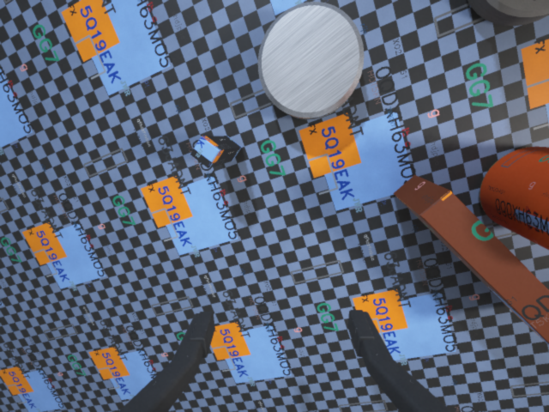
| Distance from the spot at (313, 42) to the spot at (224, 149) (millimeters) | 109 |
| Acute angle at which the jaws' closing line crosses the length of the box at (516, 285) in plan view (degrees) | 44 |
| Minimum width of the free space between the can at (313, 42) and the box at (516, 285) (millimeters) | 94 |
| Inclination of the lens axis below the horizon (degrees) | 72 |
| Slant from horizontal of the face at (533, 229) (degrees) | 89 |
